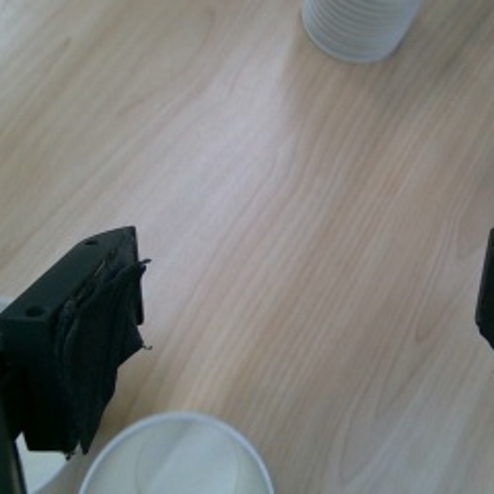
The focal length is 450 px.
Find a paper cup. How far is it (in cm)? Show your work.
Location: (180, 455)
Edges: (101, 452), (256, 452)
Span in the image = 256 - 101 = 155 px
Actual span ≈ 7.8 cm
Depth = focal length · actual span / span in the image = 450 · 7.8 / 155 = 22.6 cm
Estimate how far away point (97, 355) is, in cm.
7.8
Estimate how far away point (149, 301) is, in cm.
25.0
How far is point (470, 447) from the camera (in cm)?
24.9
